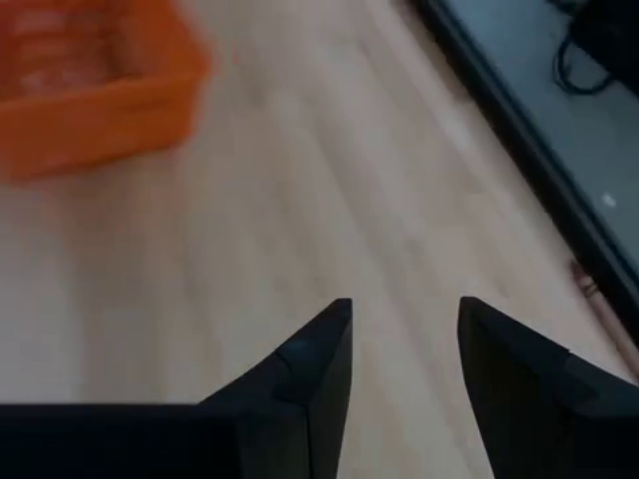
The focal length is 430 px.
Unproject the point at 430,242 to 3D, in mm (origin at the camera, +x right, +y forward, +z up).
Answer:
(65, 245, -2)

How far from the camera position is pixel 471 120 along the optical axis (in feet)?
1.01

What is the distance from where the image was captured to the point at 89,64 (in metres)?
0.26

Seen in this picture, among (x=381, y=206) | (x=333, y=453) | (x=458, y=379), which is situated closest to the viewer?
(x=333, y=453)

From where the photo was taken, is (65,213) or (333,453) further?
(65,213)

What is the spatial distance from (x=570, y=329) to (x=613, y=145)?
182.1cm

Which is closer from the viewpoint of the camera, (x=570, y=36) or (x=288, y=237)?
(x=288, y=237)

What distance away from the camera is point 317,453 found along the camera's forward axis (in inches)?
2.58

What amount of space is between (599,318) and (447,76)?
208mm

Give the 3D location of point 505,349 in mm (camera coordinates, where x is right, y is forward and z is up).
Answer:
(33, 72, -19)

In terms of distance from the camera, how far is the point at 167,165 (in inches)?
9.41

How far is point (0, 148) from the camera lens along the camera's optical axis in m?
0.20

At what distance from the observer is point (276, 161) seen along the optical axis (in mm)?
254

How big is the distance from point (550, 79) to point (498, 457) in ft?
6.92

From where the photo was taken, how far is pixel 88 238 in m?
0.21

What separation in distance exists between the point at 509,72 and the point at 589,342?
6.000 ft

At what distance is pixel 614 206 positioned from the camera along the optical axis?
1.47m
